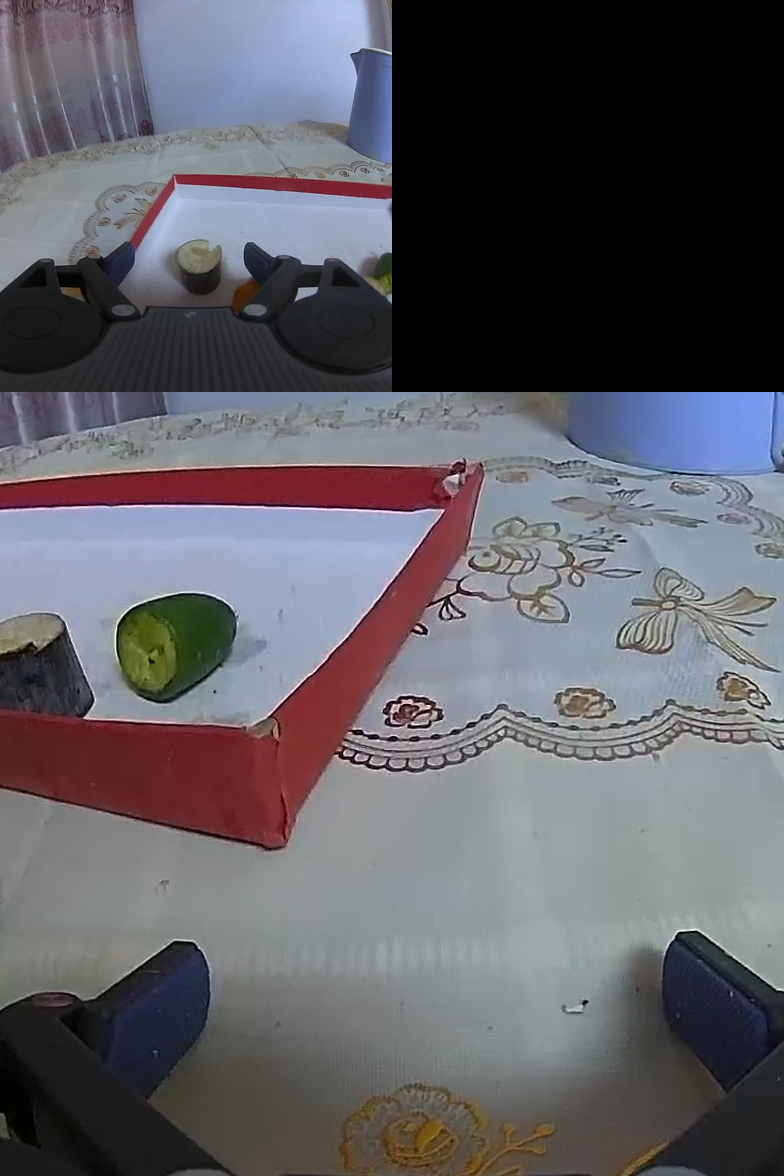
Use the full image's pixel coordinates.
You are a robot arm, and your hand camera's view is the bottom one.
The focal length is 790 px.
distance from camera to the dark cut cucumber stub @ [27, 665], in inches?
roughly 9.0in
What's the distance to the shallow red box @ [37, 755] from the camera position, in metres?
roughly 0.204m
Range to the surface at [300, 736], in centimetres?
roughly 19.5cm
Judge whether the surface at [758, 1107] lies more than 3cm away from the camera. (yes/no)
yes
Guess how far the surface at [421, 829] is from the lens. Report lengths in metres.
roughly 0.200m
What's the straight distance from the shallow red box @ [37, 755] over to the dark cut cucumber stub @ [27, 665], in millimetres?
roughly 40mm
